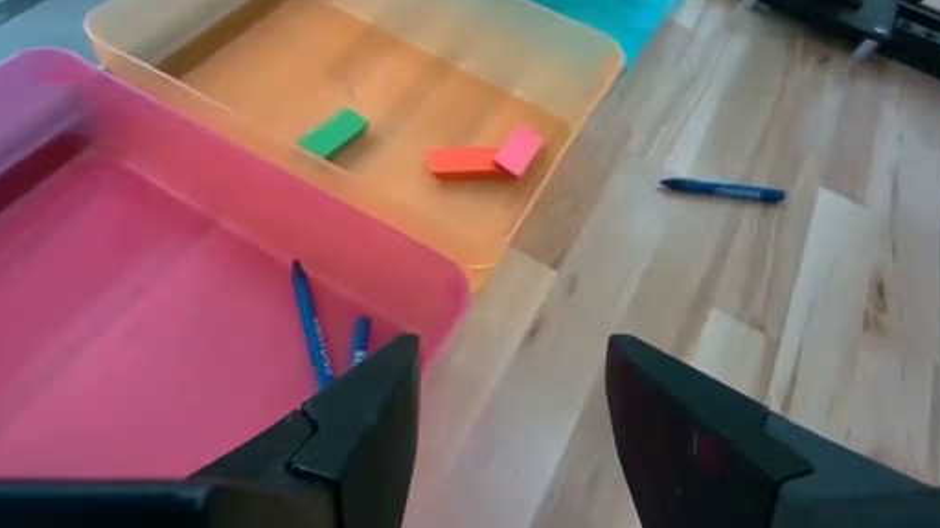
- For a straight-on approach to the green eraser at (x=344, y=126), what lateral and vertical repositioning does the gripper need first? Reply in plain English.
- Adjust 0.088 m to the left and 0.008 m up.
- how far do I still have to push forward to be even with the pink eraser at (x=521, y=146)
Reply in plain English.
- I'd say 0.283 m.
- Left or right: which way must the jaws travel to line up with the pink bin at (x=94, y=236)? Reply in plain English.
- The answer is left.
